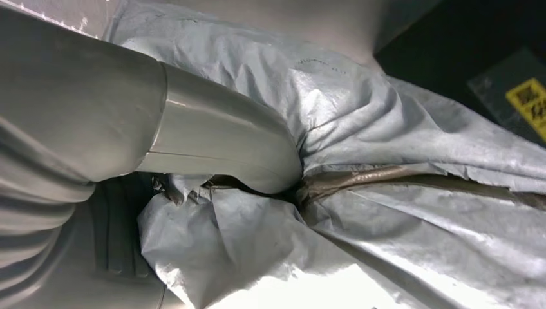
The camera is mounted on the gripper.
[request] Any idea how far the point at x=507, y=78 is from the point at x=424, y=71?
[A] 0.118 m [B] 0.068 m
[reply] [B]
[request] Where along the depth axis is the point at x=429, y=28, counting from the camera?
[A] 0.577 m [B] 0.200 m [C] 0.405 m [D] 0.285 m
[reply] [D]
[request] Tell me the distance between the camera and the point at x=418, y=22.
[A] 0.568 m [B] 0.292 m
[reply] [B]
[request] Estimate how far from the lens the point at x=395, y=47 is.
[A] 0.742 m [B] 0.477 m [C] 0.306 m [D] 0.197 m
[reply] [C]
